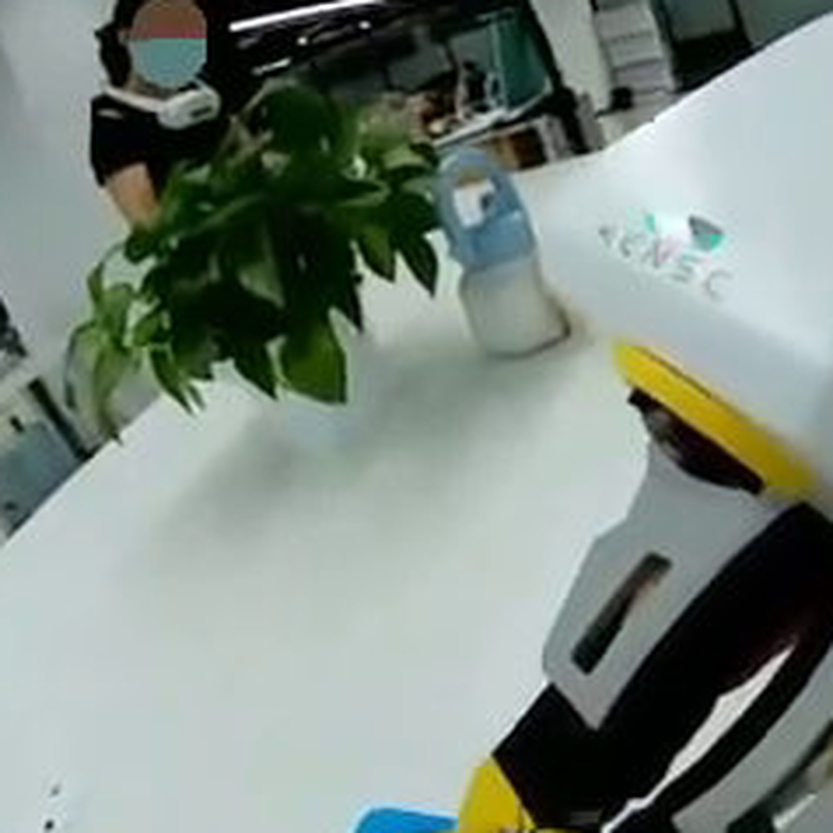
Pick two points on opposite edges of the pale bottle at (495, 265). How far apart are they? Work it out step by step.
Real span: about 20.5 cm
Edges: (454, 151), (527, 352)
Span in the image = sqrt((527 - 454)^2 + (352 - 151)^2) = 214 px
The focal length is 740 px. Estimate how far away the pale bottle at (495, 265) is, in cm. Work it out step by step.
Depth = focal length * real span / span in the image = 740 * 20.5 / 214 = 70.9 cm
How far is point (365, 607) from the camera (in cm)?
47.5
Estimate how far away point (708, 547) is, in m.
0.125
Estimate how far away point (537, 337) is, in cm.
70.4
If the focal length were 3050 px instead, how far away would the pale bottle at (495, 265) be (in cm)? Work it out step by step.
Depth = focal length * real span / span in the image = 3050 * 20.5 / 214 = 292.2 cm
